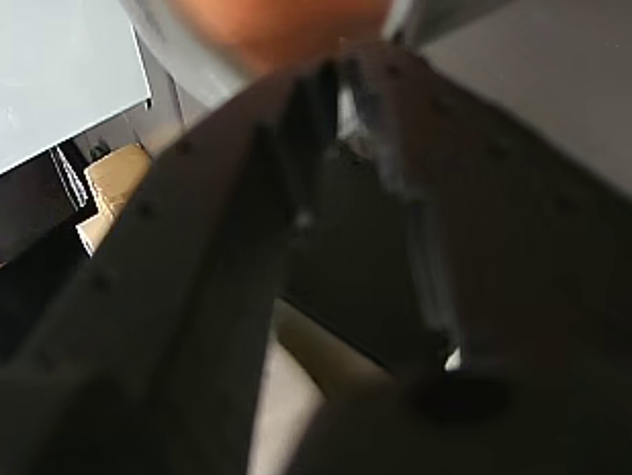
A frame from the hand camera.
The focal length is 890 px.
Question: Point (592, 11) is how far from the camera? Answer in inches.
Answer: Depth: 8.3 inches.

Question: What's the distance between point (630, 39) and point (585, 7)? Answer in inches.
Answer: Just about 0.6 inches.

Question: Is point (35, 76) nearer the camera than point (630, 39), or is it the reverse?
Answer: Pretty sure it's point (630, 39).

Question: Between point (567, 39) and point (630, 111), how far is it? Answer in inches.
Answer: Just about 1.0 inches.

